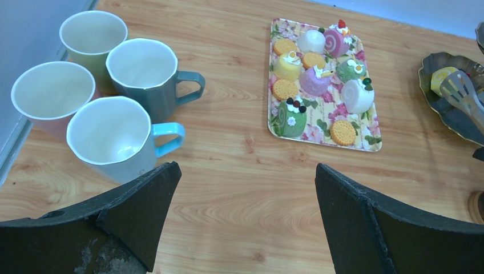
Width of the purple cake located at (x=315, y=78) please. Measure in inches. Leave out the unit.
2.1

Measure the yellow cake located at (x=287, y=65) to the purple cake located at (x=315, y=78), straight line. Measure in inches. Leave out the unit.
2.2

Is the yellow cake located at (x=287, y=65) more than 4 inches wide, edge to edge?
No.

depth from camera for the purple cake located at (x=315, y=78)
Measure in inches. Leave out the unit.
17.9

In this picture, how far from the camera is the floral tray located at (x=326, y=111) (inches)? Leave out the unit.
18.3

